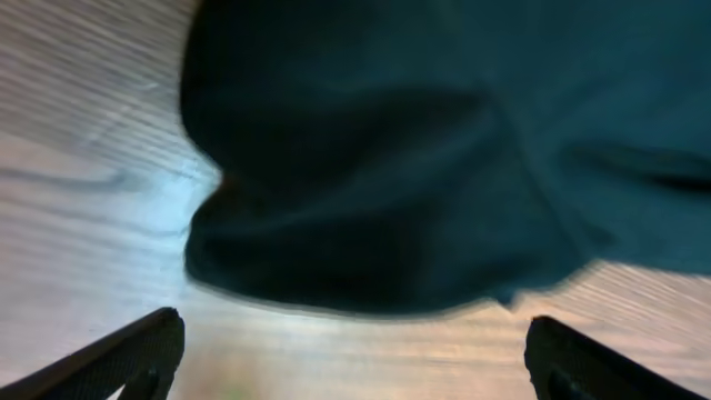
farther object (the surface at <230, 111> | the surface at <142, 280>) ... The surface at <142, 280>.
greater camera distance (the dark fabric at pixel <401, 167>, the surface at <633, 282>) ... The surface at <633, 282>.
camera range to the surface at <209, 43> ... 10.6 cm.
